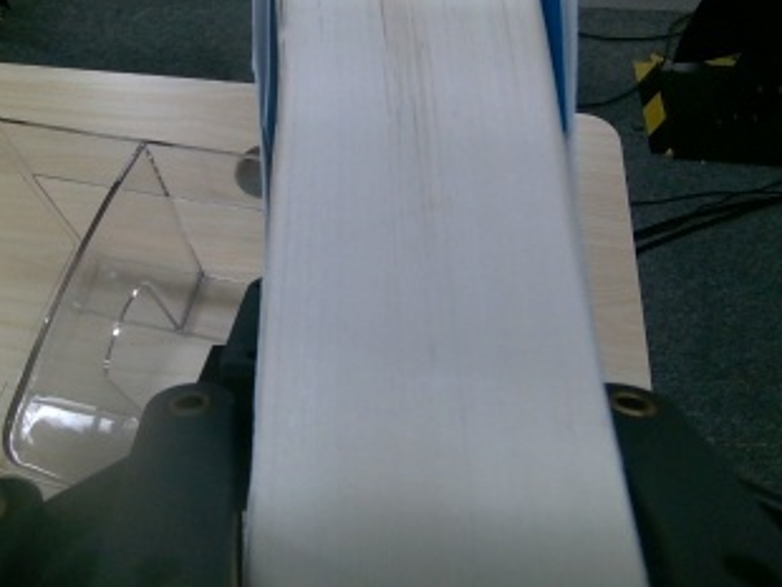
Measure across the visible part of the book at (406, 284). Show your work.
True span: about 4.3 cm
Endpoints: (263, 284), (581, 284)
Span in pixels = 581 - 263 = 318 px
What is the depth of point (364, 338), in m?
0.072
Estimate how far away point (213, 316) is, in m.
0.342
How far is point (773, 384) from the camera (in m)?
1.017
